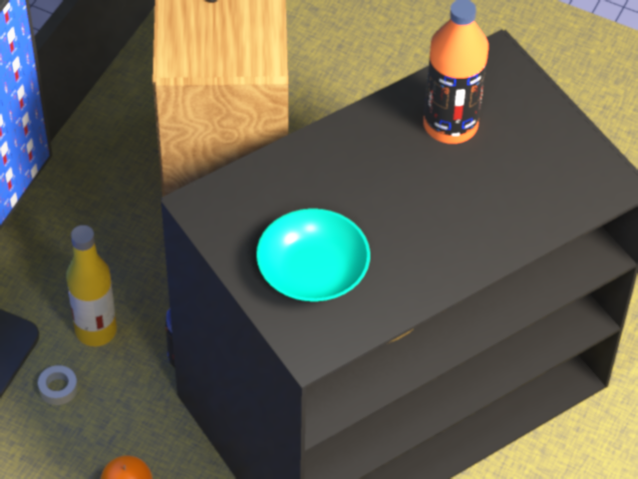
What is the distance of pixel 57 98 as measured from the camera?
2.933m

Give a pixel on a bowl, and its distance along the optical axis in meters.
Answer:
(313, 254), 2.293 meters

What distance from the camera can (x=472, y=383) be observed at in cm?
254.6

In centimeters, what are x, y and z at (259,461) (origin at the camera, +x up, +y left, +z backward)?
(-28.7, 7.7, -248.7)

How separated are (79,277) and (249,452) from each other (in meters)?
0.349

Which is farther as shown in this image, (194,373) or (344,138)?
(194,373)

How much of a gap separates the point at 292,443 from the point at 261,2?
1.864 ft

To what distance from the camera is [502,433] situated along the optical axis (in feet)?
8.774

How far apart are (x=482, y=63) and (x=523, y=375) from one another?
472 mm

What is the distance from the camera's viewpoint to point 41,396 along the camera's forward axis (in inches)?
106.43

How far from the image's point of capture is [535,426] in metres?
2.682

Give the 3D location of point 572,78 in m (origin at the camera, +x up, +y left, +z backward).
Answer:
(0.257, -0.404, -3.067)

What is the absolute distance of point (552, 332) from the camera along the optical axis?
259.5cm

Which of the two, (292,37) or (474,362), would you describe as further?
(292,37)

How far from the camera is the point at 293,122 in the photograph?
300.5cm

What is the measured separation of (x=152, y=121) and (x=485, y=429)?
0.741 metres

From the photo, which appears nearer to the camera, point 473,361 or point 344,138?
point 344,138

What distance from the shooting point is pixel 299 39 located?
122.31 inches
